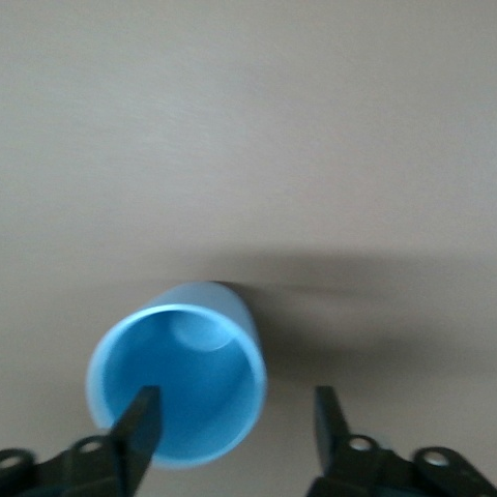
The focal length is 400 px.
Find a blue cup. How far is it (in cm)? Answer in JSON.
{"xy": [188, 344], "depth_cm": 27.5}
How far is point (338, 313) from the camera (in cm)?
28.3
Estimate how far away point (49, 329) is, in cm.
28.3
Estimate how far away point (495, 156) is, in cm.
26.6
